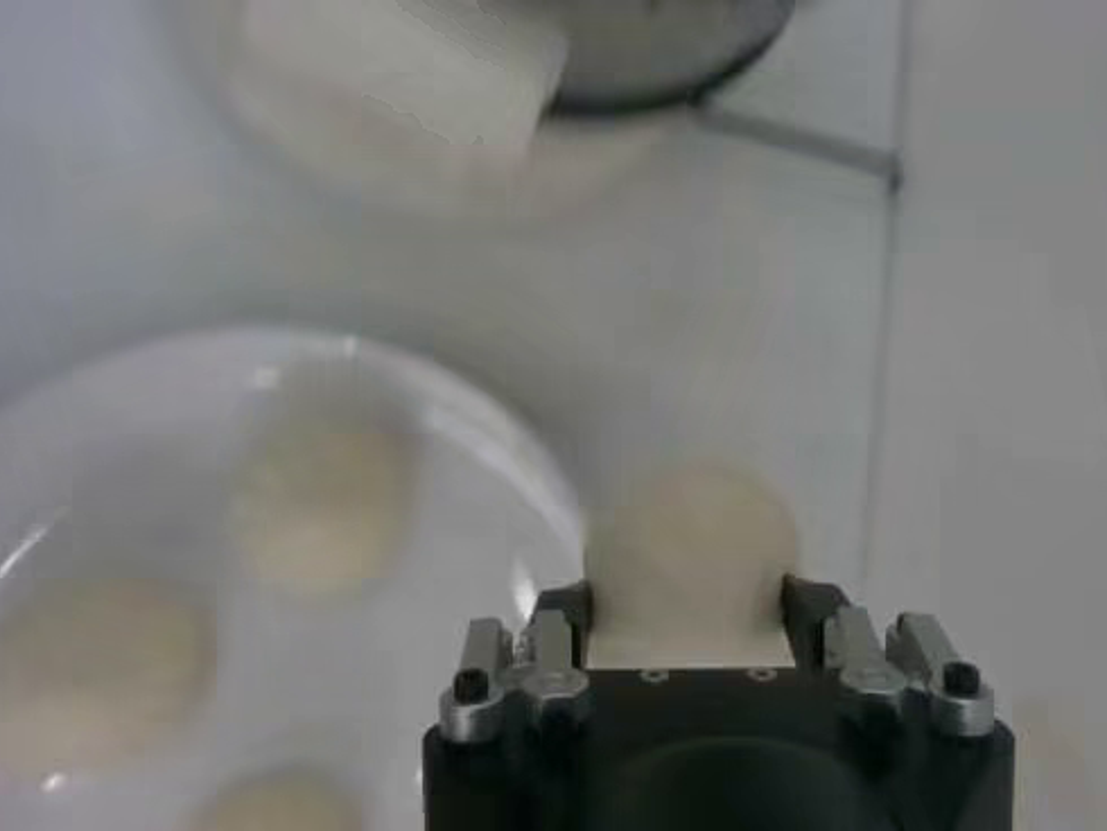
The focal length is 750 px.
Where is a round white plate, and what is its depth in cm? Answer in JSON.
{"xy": [80, 488], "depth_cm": 30.2}
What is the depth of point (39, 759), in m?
0.293
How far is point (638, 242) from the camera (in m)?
0.431
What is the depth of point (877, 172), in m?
0.515
